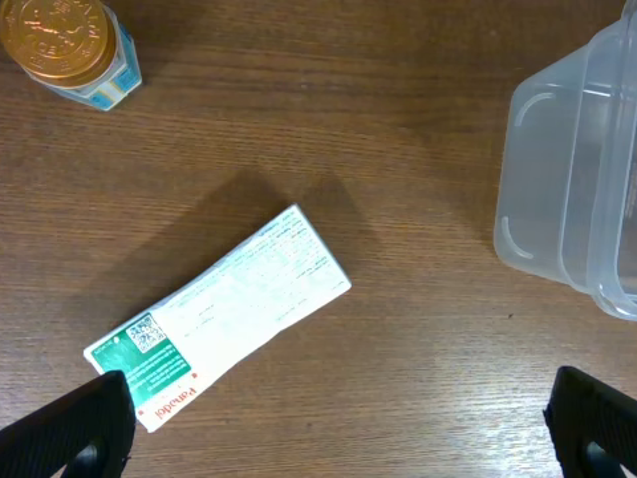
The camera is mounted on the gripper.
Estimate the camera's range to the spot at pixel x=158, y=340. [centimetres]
Roughly 20.2 centimetres.
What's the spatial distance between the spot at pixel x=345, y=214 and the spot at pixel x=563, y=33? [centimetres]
Roughly 17.5 centimetres.
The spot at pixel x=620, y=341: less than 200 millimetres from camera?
Nope.
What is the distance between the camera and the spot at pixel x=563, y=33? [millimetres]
Roughly 253 millimetres.
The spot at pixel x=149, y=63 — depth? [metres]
Roughly 0.224 metres.
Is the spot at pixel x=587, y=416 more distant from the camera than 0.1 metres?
Nope.
